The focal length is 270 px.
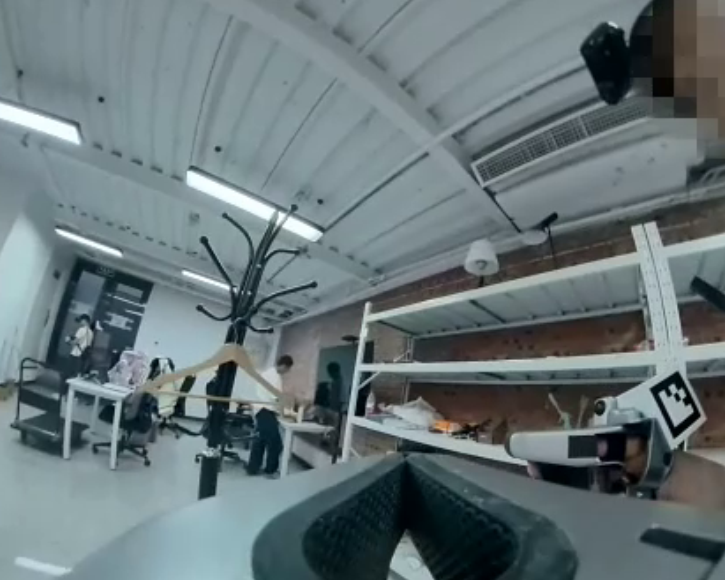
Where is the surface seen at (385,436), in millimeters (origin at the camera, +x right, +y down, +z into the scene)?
(200, 1411, 2318)

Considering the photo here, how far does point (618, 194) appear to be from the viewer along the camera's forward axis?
4.070ft

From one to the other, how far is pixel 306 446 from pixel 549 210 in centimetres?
402.0

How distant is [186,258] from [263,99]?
3471 mm

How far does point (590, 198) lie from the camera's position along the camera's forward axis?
1.364 m

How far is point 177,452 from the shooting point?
2.772 meters

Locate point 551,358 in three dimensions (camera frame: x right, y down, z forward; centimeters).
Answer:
(82.8, 28.5, 97.1)

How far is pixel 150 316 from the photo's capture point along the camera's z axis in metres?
4.750

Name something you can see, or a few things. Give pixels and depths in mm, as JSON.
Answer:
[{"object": "rack", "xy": [219, 409], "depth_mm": 628}]

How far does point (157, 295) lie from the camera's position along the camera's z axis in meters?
4.908

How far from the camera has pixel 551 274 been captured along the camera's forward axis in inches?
44.32

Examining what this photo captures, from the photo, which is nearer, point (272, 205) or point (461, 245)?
point (272, 205)

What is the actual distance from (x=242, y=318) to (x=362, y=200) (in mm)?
1967

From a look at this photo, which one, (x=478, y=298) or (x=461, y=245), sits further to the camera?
(x=461, y=245)

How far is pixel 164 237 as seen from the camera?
371.6 centimetres

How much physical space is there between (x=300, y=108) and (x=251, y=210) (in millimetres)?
895

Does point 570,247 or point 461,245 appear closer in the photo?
point 570,247

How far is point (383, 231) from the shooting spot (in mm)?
2843
